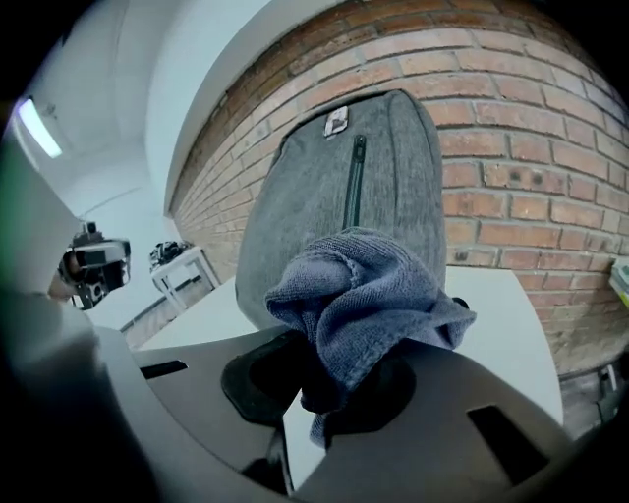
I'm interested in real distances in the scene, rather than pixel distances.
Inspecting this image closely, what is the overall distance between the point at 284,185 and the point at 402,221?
0.561 feet

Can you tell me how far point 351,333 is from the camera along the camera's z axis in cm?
7.5

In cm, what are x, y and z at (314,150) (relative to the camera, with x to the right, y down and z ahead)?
(-1.0, -15.9, 21.3)

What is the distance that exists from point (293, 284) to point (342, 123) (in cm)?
25.1

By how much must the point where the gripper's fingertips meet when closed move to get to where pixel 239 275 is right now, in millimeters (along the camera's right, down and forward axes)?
(-116, -14, 99)

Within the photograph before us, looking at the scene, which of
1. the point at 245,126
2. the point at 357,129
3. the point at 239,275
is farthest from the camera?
the point at 245,126

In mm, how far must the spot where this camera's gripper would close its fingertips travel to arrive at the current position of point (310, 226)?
76

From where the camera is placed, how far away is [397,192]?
0.355 ft

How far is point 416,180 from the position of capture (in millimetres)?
108

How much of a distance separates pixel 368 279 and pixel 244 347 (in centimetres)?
7.8

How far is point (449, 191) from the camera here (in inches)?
8.96

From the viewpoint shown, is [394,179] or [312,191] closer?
[394,179]

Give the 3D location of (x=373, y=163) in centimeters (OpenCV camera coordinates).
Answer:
(4.7, -7.8, 11.9)

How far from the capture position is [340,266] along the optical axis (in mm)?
92

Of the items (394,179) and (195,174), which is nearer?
(394,179)

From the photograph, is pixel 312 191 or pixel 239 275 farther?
pixel 239 275

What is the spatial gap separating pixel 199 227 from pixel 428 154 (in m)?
1.568

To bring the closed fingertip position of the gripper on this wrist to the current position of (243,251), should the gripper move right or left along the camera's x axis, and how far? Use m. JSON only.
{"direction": "left", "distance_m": 0.109}

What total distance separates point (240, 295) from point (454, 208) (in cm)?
42.1

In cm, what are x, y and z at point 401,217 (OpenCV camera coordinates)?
(6.2, -2.5, 10.6)

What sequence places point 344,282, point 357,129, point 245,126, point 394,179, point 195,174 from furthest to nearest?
point 195,174 > point 245,126 > point 357,129 > point 394,179 > point 344,282

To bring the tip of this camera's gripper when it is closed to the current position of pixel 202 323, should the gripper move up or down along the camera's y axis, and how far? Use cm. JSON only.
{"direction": "down", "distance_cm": 14.0}

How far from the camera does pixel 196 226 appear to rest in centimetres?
116.1

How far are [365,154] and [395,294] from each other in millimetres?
127

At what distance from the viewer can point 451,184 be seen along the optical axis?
0.220 meters

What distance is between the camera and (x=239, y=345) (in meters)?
0.063

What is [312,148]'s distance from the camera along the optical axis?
0.730ft
